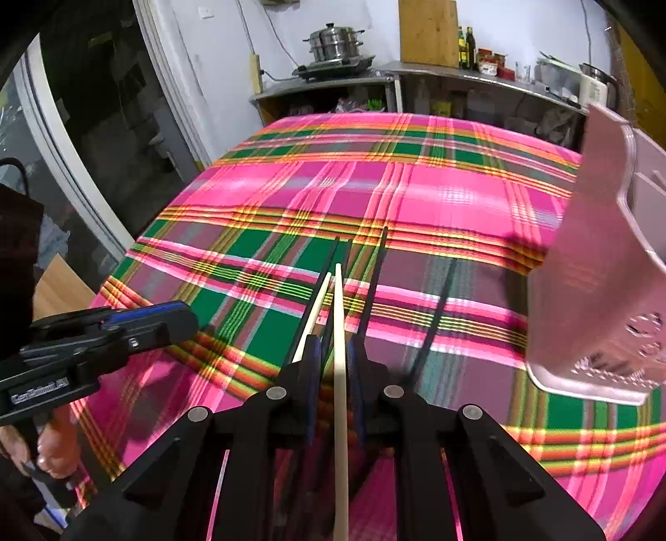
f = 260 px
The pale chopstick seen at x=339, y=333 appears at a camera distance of 154 mm.
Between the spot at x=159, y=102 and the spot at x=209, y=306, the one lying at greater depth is the spot at x=159, y=102.
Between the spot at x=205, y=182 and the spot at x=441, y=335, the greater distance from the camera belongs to the spot at x=205, y=182.
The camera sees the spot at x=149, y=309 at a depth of 115 mm.
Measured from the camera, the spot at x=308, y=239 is 221 mm away.
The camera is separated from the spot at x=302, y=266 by 202 mm.
